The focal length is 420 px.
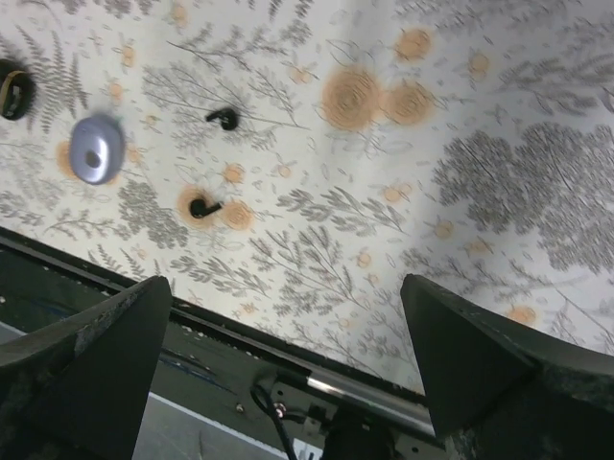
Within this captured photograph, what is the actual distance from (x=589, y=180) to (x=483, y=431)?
0.256 meters

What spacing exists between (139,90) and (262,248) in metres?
0.177

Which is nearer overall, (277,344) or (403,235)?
(403,235)

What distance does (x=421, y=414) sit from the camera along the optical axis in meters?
0.390

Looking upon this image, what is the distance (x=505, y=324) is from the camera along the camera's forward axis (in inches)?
3.85

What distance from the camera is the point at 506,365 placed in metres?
0.081

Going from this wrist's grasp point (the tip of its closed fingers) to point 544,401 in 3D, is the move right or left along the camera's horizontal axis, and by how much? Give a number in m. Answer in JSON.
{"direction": "right", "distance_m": 0.047}

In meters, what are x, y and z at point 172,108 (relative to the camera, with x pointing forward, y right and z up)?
(0.355, -0.117, 0.105)

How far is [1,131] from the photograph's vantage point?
424mm

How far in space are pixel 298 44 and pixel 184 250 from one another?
220 mm

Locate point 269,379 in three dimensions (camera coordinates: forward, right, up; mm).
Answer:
(433, -40, -158)

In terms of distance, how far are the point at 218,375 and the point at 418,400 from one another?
21.4 cm

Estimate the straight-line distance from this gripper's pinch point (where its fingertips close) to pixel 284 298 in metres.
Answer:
0.249

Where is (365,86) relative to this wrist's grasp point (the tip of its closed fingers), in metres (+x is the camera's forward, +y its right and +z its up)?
(0.154, 0.049, 0.124)

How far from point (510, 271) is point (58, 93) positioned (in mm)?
431

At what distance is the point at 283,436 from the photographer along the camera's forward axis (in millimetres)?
443

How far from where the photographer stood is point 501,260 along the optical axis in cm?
32.0

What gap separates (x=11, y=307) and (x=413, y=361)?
0.510 meters

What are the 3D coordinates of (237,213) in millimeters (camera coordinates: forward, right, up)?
(374, -64, 15)

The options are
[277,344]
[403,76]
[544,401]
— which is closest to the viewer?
[544,401]

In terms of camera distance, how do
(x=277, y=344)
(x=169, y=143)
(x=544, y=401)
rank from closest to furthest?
(x=544, y=401) < (x=169, y=143) < (x=277, y=344)

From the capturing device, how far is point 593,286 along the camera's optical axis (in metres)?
0.307

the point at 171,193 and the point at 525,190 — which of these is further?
the point at 171,193

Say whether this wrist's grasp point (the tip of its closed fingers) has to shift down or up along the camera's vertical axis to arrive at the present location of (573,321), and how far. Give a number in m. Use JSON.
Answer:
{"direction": "down", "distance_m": 0.050}

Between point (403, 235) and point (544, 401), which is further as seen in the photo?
point (403, 235)

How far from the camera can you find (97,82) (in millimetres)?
368

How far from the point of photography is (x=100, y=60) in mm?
359
